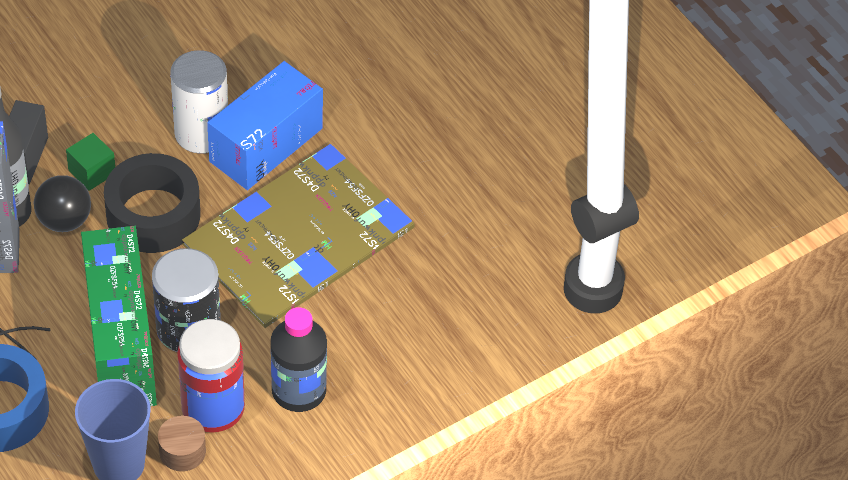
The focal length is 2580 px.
Relative to the camera, the book seen at (x=299, y=234) sits at a depth of 3.04 metres.
The Euclidean distance from the can seen at (x=197, y=97) to the book seen at (x=299, y=234) measures 0.20 metres.
The picture puts the can seen at (x=197, y=97) at a depth of 3.03 metres.
Taking depth into account, the spot at pixel (x=615, y=265) and the ball seen at (x=62, y=203) are 0.65 metres apart.
The spot at pixel (x=423, y=101) has a depth from the camera of 3.18 metres.
The distance from the camera to the box seen at (x=265, y=125) is 3.05 metres.
From the box seen at (x=265, y=125) to the spot at pixel (x=206, y=133) it is 0.08 metres.
